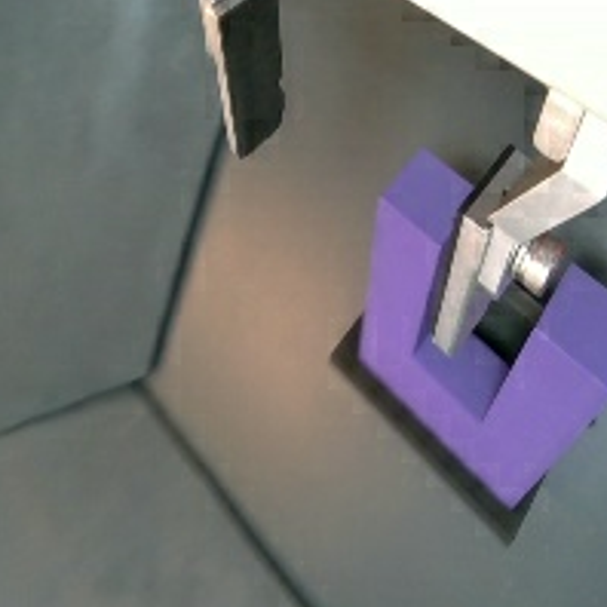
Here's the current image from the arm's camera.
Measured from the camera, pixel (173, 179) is 13.9 inches away.
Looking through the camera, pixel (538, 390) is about 7.1 inches away.
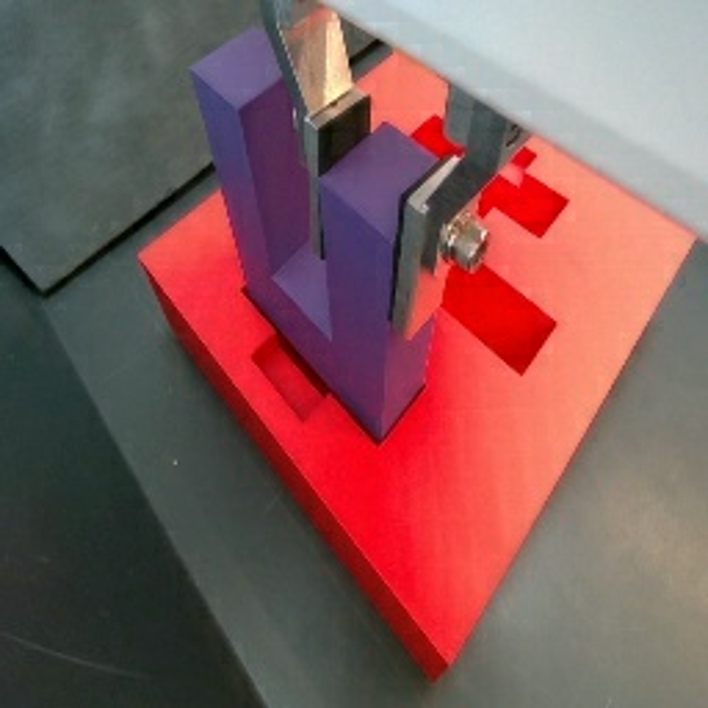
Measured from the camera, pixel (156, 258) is 10.0 inches away.
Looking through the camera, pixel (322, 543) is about 9.0 inches away.
